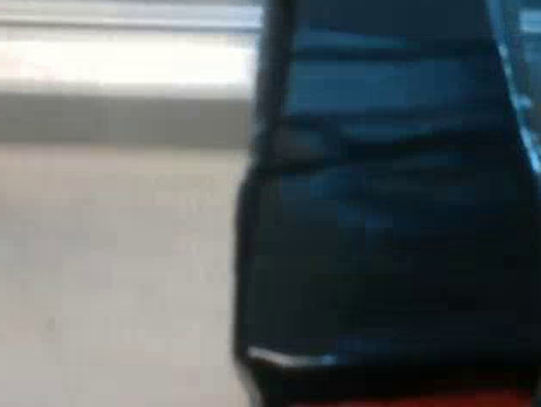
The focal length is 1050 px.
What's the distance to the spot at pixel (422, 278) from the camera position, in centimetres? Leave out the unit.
9
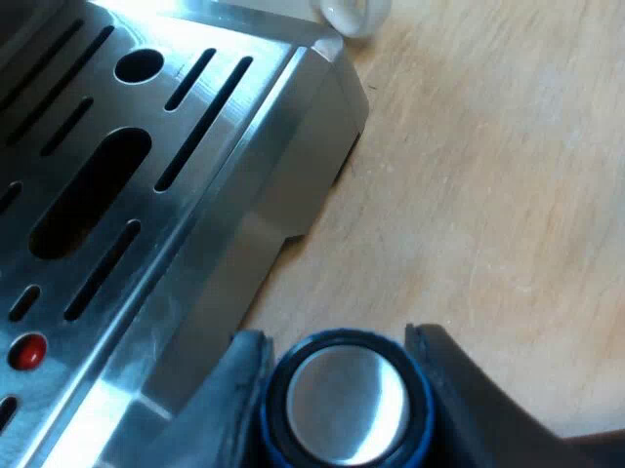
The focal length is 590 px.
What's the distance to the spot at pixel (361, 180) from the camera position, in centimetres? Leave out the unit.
23
